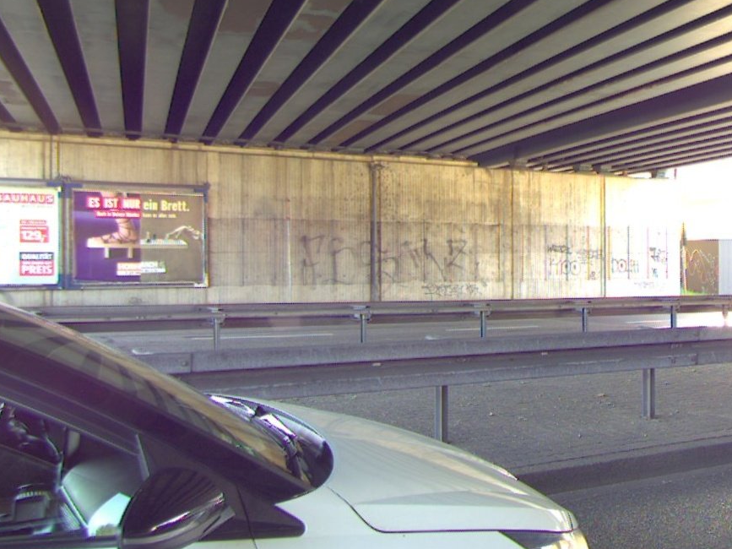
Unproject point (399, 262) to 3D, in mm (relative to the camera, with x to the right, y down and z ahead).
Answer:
(1188, -405, 28224)

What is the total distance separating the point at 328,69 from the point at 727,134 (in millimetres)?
15322

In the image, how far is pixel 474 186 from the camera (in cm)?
2926

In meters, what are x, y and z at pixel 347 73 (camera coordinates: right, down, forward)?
(-0.40, -4.54, 19.58)

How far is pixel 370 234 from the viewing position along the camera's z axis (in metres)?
27.8

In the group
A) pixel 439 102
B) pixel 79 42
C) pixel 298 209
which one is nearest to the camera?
pixel 79 42

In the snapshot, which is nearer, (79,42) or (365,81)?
(79,42)

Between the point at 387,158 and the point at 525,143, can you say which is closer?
the point at 387,158

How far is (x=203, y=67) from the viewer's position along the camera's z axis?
17.1 metres

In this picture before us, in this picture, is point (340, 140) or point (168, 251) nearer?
point (168, 251)

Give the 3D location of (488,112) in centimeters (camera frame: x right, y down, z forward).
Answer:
(332, -418, 2209)

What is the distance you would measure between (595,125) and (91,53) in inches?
591

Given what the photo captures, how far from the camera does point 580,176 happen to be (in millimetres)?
31145

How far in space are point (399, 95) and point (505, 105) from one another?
9.68 feet

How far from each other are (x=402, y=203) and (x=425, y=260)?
2.05 m

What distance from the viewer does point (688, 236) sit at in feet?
120

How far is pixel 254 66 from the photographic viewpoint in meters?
17.0

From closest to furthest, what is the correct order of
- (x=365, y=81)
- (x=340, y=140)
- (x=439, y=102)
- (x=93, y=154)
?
(x=365, y=81) → (x=439, y=102) → (x=93, y=154) → (x=340, y=140)

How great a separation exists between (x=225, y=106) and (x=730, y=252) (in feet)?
75.5

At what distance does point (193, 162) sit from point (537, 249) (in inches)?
499

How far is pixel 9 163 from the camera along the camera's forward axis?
77.4 ft

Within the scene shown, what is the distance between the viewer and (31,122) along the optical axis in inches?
954

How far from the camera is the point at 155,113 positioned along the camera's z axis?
75.5 feet
